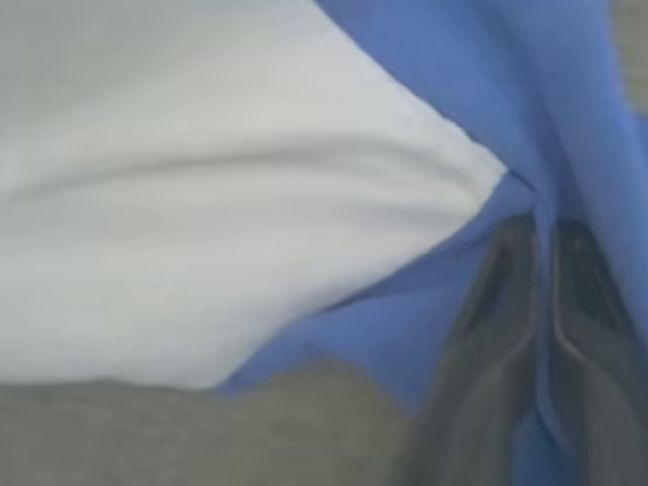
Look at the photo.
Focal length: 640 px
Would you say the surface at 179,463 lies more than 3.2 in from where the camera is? yes
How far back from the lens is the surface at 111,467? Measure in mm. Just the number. 131
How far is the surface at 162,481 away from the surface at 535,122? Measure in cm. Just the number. 9.0
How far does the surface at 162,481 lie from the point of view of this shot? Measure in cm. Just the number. 12.8
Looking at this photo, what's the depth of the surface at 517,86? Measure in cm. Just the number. 10.3
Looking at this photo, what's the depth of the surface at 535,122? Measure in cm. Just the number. 10.2
